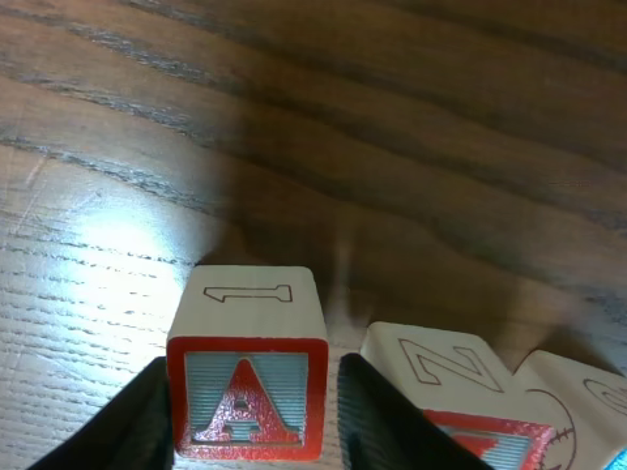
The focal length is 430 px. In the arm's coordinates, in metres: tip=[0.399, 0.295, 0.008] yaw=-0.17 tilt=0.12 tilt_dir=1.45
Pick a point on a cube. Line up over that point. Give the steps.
Cube: at (614, 424)
Spot straight below the gripper: (251, 388)
Gap right in the image ≈ 0.077 m
Gap up in the image ≈ -0.003 m
Image right, in the arm's axes = (cos(yaw), sin(yaw)) = (cos(-0.17), sin(-0.17)) = (0.986, -0.169)
Image up, in the arm's axes = (-sin(yaw), cos(yaw)) = (0.169, 0.986)
Move = gap right × image right + gap up × image up = 0.077 × (0.986, -0.169) + (-0.003) × (0.169, 0.986) = (0.075, -0.016) m
Target = tip + move = (0.399, 0.295) + (0.075, -0.016) = (0.474, 0.279) m
Distance to move = √(0.075² + (-0.016)²) = 0.077 m
Already lined up (within 0.02 m)? 0.077 ≥ 0.02, so no
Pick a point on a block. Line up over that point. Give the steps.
Block: at (248, 344)
Spot straight below the gripper: (251, 388)
Gap right in the image ≈ 0.001 m
Gap up in the image ≈ 0.019 m
Image right, in the arm's axes = (cos(yaw), sin(yaw)) = (cos(-0.17), sin(-0.17)) = (0.986, -0.169)
Image up, in the arm's axes = (-sin(yaw), cos(yaw)) = (0.169, 0.986)
Move = gap right × image right + gap up × image up = 0.001 × (0.986, -0.169) + 0.019 × (0.169, 0.986) = (0.004, 0.019) m
Target = tip + move = (0.399, 0.295) + (0.004, 0.019) = (0.403, 0.314) m
Distance to move = √(0.004² + 0.019²) = 0.019 m
Already lined up (within 0.02 m)? 0.019 < 0.02, so yes
